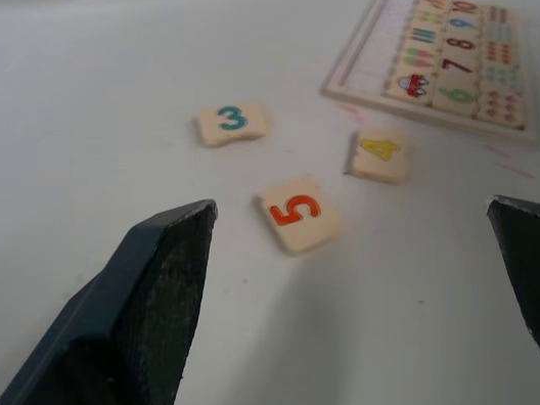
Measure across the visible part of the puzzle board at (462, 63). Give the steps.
Physical size ≈ 12.7 cm
Edges: (352, 40), (526, 77)
Size in the image = √((526 - 352)² + (77 - 40)²) = 178 px
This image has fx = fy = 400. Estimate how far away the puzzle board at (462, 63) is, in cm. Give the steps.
Depth = focal length × physical size / size in the image = 400 × 12.7 / 178 = 28.5 cm
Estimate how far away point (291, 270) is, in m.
0.165
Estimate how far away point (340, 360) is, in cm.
14.1
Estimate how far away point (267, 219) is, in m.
0.182
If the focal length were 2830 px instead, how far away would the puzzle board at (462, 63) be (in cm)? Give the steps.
Depth = focal length × physical size / size in the image = 2830 × 12.7 / 178 = 201.9 cm
